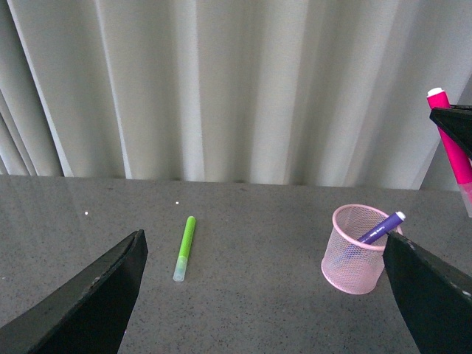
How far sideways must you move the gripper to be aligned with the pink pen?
0.174 m to the right
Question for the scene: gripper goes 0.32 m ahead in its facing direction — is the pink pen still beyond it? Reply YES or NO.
NO
